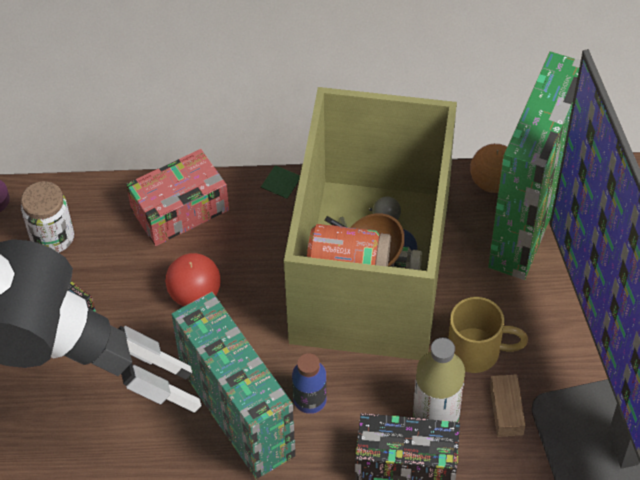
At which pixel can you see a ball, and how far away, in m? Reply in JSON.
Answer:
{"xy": [387, 207], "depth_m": 2.365}

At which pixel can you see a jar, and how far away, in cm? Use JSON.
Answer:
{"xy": [349, 245], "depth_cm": 212.9}

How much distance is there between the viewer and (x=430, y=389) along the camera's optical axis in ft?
6.888

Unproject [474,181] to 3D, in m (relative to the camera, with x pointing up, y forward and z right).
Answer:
(0.089, 2.425, 0.235)

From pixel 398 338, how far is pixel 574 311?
0.905 ft

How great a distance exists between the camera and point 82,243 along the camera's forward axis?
7.873ft

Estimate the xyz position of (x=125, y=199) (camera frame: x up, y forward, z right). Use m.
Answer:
(0.062, 2.444, -0.298)

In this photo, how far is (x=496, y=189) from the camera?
94.75 inches

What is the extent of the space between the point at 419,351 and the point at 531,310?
0.188 meters

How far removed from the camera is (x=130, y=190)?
2.371 metres

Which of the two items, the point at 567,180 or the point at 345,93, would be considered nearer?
the point at 567,180

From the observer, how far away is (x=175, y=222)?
237.6 cm

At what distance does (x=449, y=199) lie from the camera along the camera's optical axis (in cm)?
243.6

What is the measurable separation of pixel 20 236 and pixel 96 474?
421mm

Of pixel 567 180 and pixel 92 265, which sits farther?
pixel 92 265

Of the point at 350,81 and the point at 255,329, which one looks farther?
the point at 350,81

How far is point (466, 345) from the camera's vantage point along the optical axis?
87.03 inches

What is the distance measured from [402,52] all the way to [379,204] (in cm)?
117.4

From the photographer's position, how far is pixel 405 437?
6.977 ft
